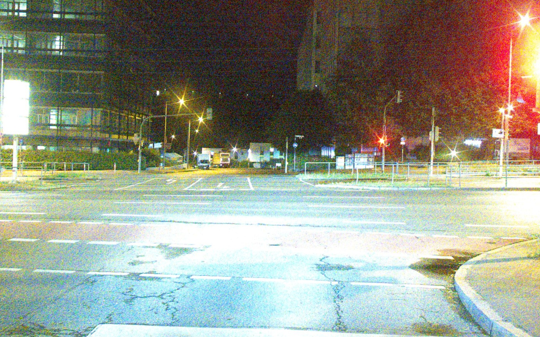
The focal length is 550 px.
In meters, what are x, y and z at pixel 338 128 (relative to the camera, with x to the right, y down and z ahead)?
(6.80, -3.82, 53.90)

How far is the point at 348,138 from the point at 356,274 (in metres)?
44.8

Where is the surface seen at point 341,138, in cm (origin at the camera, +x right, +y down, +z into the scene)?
(682, -274, 5197)

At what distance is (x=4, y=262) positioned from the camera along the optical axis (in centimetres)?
763

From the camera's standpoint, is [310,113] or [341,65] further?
[310,113]

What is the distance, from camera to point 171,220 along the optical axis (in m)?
12.9

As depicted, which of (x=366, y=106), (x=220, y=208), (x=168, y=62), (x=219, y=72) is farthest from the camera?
(x=366, y=106)

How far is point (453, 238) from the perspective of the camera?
1103cm

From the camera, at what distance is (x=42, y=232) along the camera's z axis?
1057 cm

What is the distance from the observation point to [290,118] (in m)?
59.9

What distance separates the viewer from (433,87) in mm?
51450

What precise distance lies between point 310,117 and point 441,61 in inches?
564

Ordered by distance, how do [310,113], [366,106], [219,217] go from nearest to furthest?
[219,217], [366,106], [310,113]

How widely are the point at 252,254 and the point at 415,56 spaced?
4810cm

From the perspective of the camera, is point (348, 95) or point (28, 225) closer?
point (28, 225)

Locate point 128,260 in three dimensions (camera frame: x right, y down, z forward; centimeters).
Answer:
(-205, 127, 799)

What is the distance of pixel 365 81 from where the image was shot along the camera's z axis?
175 feet

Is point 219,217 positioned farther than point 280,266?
Yes

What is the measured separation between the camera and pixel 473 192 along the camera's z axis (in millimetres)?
21472

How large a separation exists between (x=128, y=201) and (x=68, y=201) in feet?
7.13

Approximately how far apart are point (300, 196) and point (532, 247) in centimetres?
1135

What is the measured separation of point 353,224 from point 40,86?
53.8 meters

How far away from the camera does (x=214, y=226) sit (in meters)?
11.8
